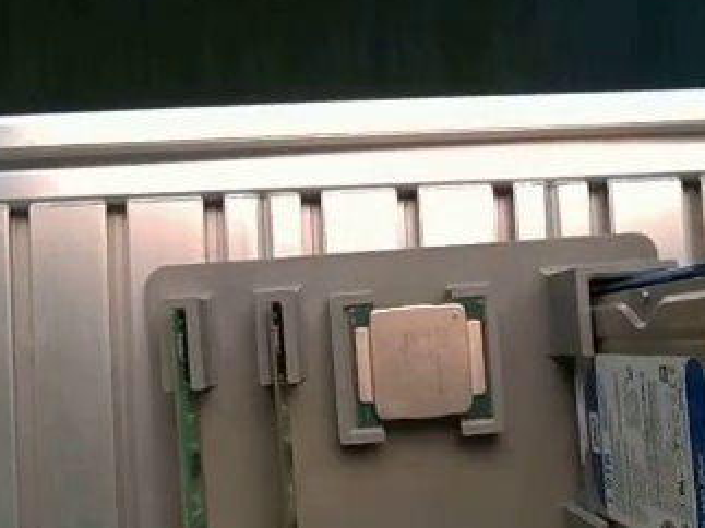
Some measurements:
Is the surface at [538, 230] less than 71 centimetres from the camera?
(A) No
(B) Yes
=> B
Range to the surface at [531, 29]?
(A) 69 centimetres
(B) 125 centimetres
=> B
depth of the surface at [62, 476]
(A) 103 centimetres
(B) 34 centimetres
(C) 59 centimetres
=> B
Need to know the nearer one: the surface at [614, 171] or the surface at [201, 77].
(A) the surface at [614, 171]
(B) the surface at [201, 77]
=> A
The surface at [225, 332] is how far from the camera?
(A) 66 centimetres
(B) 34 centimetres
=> B
